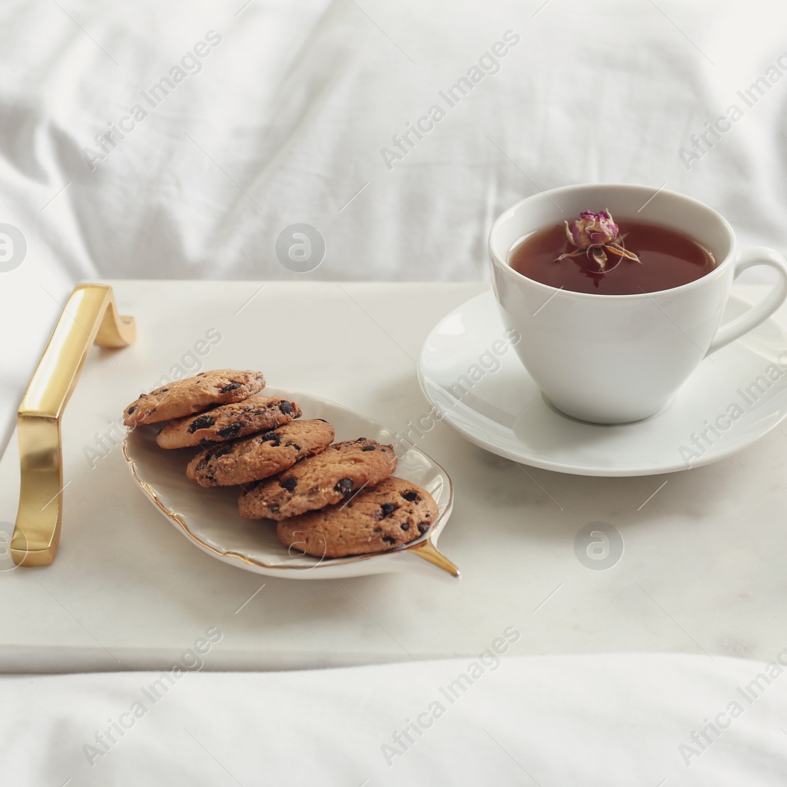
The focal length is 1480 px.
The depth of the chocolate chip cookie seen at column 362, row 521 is 21 inches.
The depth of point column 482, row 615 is 22 inches.
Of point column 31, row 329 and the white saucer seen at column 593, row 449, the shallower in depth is the white saucer seen at column 593, row 449.
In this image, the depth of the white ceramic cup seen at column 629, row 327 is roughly 22 inches.
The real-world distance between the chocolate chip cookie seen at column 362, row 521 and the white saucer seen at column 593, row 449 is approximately 4 inches.
